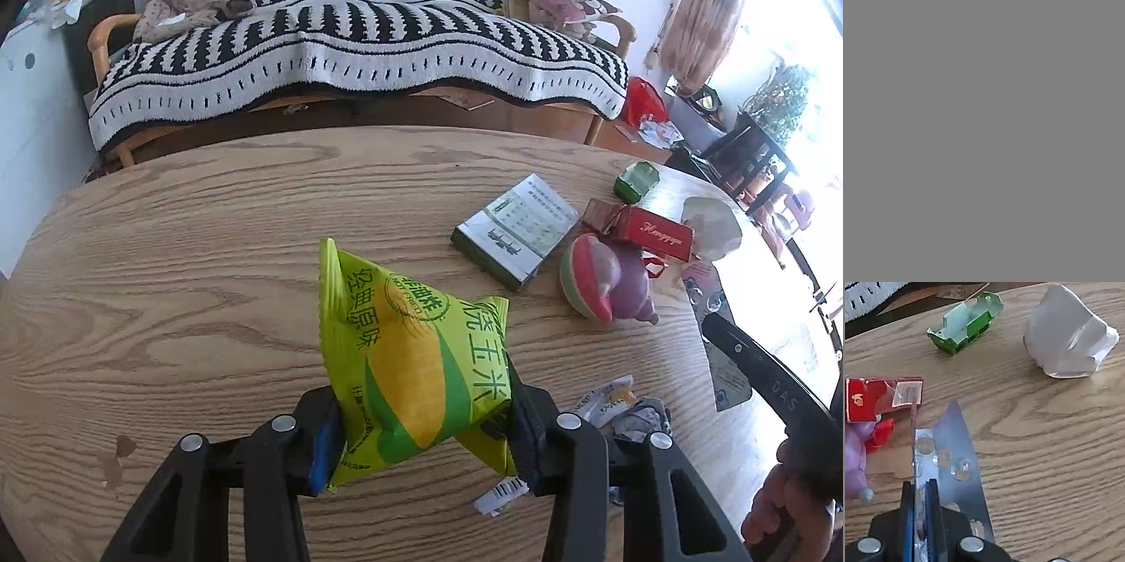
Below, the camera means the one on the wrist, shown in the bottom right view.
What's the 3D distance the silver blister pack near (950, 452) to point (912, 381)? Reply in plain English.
3.1 inches
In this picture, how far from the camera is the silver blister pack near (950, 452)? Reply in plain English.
Its depth is about 5.9 inches.
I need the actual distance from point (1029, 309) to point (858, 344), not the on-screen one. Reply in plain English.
Around 8.2 inches, point to point.
